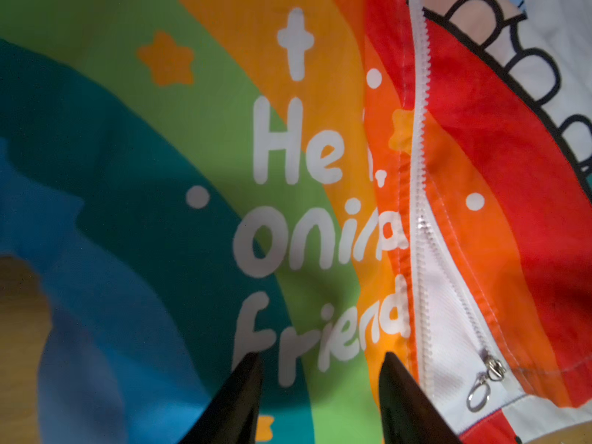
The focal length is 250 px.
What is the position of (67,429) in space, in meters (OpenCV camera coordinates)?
(-0.085, 0.073, 0.101)

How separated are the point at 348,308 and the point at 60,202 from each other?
117mm

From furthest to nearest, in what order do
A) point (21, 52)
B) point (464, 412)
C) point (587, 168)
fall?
point (464, 412) → point (587, 168) → point (21, 52)

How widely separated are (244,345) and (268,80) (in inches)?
3.88

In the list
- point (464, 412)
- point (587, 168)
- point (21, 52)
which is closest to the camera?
point (21, 52)

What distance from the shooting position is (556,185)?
0.108 metres

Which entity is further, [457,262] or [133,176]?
[457,262]

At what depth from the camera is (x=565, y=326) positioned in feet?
0.410

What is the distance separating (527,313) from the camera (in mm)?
134

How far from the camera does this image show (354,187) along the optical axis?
10.7 cm

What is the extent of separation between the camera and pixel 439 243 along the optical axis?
13.6cm

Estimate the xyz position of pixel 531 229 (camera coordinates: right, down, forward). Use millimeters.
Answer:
(119, 3, 115)

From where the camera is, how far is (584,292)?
0.118 metres

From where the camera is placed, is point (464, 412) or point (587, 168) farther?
point (464, 412)

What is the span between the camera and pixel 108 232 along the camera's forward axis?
0.094m

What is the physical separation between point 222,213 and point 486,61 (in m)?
0.143

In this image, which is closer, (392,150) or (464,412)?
(392,150)

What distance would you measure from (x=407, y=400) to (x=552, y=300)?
0.129 m

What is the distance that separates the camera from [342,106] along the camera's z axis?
0.100 meters

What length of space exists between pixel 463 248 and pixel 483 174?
3.9 cm

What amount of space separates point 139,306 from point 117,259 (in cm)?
1.9

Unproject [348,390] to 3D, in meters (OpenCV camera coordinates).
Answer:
(0.025, 0.074, 0.115)

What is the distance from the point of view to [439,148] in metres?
0.129
